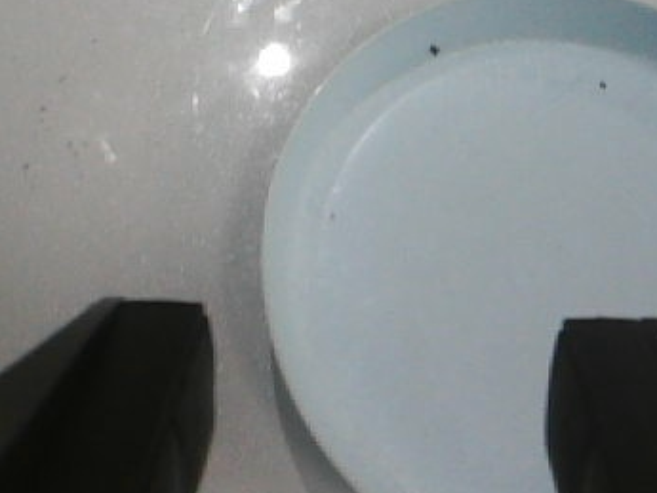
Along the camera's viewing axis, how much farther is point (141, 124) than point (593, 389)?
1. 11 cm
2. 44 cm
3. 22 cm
3. 22 cm
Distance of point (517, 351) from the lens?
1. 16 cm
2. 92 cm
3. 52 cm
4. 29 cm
4. 29 cm
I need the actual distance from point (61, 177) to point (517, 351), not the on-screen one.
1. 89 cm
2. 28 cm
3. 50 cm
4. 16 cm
4. 16 cm
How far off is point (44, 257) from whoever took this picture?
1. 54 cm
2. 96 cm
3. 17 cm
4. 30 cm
4. 30 cm
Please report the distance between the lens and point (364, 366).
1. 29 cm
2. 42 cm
1. 29 cm
